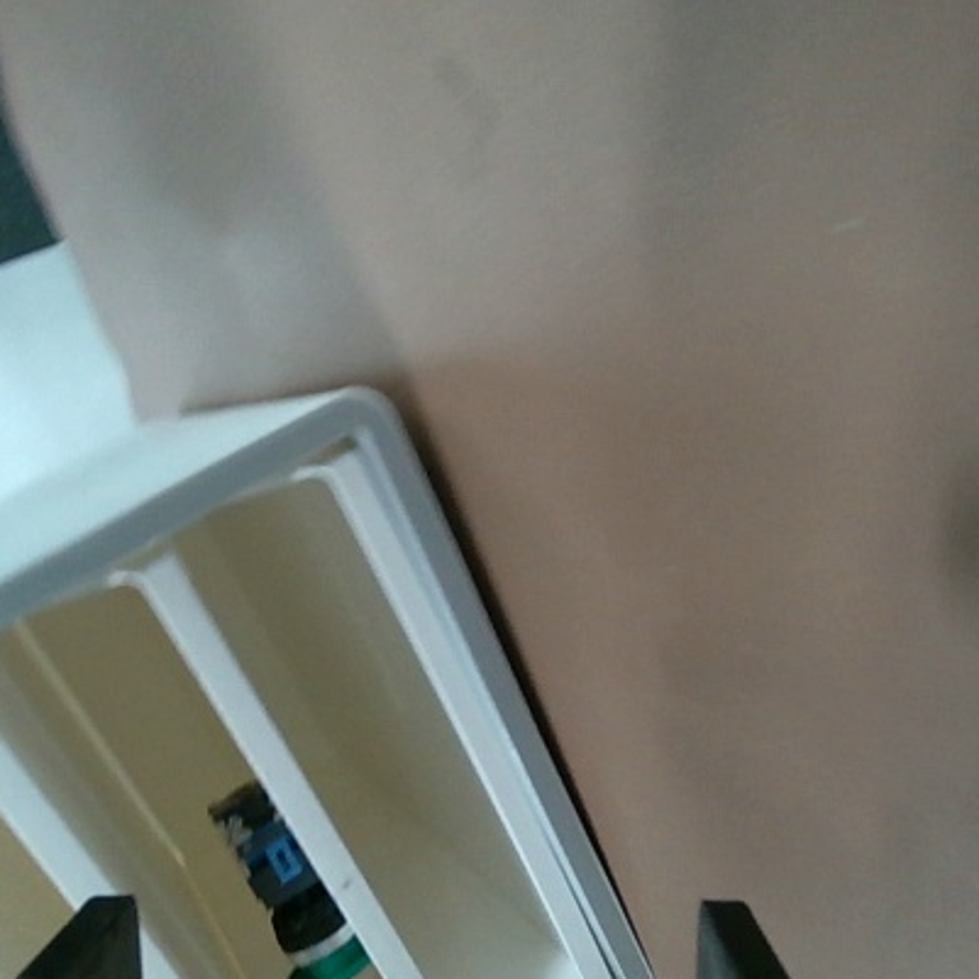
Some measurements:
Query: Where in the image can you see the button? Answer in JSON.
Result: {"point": [296, 892]}
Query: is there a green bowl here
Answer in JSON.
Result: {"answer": false}
